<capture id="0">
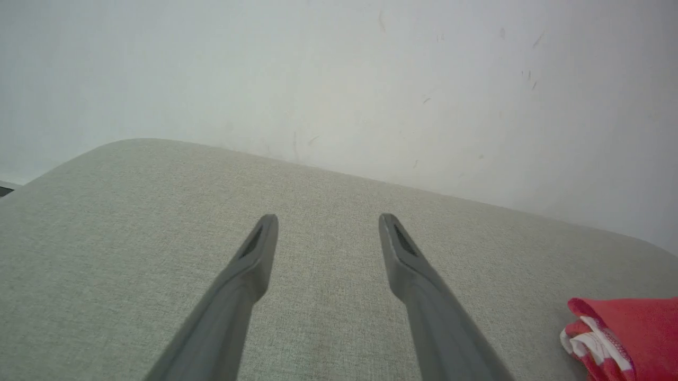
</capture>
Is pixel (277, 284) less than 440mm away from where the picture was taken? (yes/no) yes
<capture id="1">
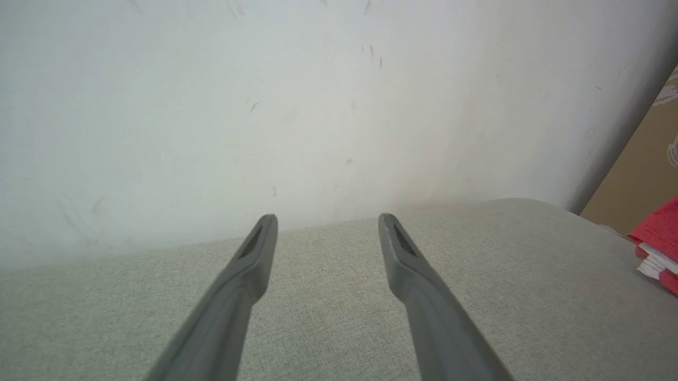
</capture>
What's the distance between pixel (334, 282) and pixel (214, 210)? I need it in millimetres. approx 223mm
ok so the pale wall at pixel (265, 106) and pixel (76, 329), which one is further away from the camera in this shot The pale wall at pixel (265, 106) is the farther one.
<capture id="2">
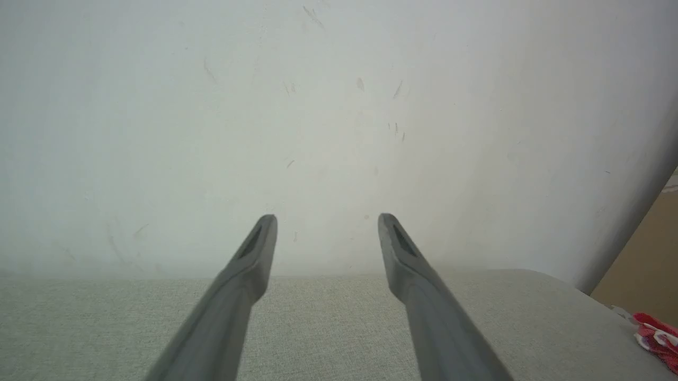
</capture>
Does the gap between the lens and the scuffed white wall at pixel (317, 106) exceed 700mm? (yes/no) no
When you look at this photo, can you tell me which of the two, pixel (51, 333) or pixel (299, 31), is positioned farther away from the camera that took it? Pixel (299, 31) is further.
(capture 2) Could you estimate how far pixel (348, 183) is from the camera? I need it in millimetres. The depth is 427mm.
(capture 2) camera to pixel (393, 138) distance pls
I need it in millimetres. 423mm.
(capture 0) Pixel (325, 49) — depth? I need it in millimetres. It's roughly 450mm from the lens.
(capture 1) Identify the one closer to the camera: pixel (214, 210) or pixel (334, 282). Looks like pixel (334, 282).
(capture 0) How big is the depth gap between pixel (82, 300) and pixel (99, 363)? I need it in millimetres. The gap is 29mm.
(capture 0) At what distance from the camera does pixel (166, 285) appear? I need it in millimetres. Around 202mm.
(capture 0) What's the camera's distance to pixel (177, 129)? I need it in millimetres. Its depth is about 558mm.
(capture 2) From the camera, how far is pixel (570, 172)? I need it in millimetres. Maybe 601mm.
